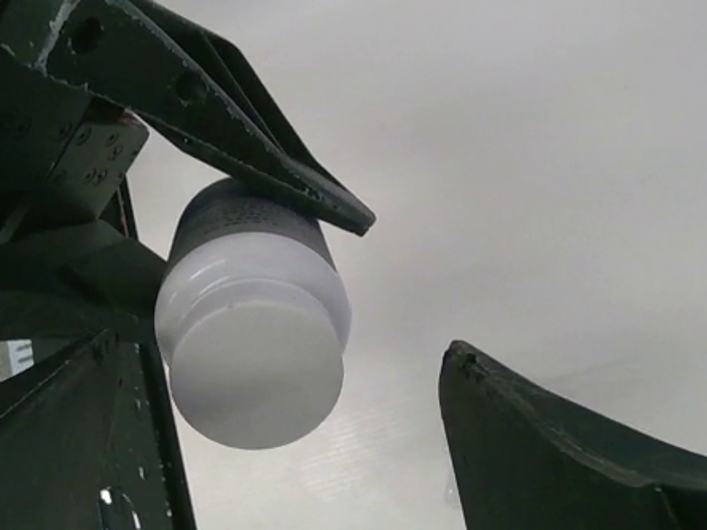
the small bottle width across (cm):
5
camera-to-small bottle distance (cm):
13
